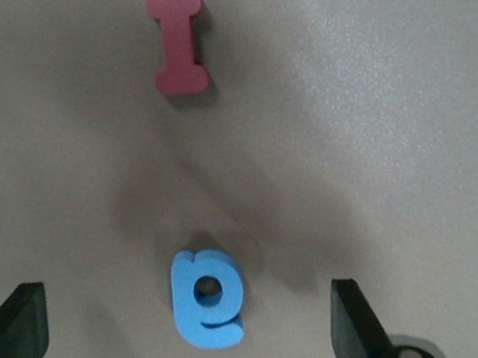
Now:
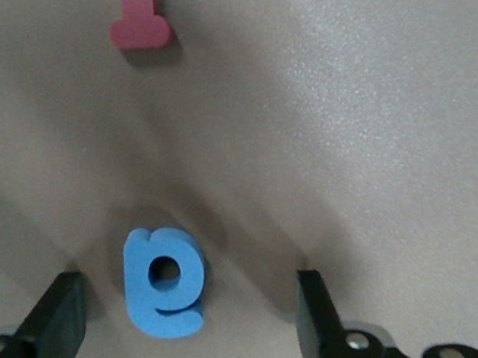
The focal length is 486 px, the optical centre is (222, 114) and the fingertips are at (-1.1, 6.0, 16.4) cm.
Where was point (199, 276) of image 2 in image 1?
[239, 293]
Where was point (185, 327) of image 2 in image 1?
[228, 338]
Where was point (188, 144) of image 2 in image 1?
[225, 174]
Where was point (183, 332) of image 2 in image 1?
[226, 343]
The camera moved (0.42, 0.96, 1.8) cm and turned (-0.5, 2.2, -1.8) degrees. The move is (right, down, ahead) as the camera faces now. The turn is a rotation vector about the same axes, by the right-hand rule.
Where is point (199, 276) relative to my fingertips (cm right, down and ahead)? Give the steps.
Match in image 1: (239, 293)
Lens distortion: small
With the camera's turn undone = (239, 293) rotated by (0.5, -2.2, 1.8) degrees = (215, 288)
Shift in x = 215 − 199 = 16 px
Pixels from centre = 215 − 222 = -7 px
Depth = (focal length × move right − pixels from centre × move ahead) ÷ shift = (486 × 0.42 − (-7) × 1.8) ÷ 16 = (204.12 − (-12.6)) ÷ 16 = 216.72 ÷ 16 = 13.5 cm
Right of the camera = (x − centre x) × depth ÷ focal length = (199 − 222) × 13.5 ÷ 486 = -0.6 cm
Down from the camera = (y − centre y) × depth ÷ focal length = (276 − 114) × 13.5 ÷ 486 = 4.5 cm
From the fingertips = (right, down, depth) − fingertips = (-0.6, 4.5, 13.5) − (-1.1, 6.0, 16.4) = (0.5, -1.5, -2.9) cm
Between the fingers? maybe
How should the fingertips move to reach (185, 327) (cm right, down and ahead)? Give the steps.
Match in image 1: (228, 338)
Lens distortion: small
With the camera's turn undone = (228, 338) rotated by (0.5, -2.2, 1.8) degrees = (202, 333)
Shift in x = 202 − 185 = 17 px
Pixels from centre = 202 − 222 = -20 px
Depth = (focal length × move right − pixels from centre × move ahead) ÷ shift = (486 × 0.42 − (-20) × 1.8) ÷ 17 = (204.12 − (-36)) ÷ 17 = 240.12 ÷ 17 = 14.1 cm
Right of the camera = (x − centre x) × depth ÷ focal length = (185 − 222) × 14.1 ÷ 486 = -1.1 cm
Down from the camera = (y − centre y) × depth ÷ focal length = (327 − 114) × 14.1 ÷ 486 = 6.2 cm
From the fingertips = (right, down, depth) − fingertips = (-1.1, 6.2, 14.1) − (-1.1, 6.0, 16.4) = (0.0, 0.2, -2.3) cm
Between the fingers? yes
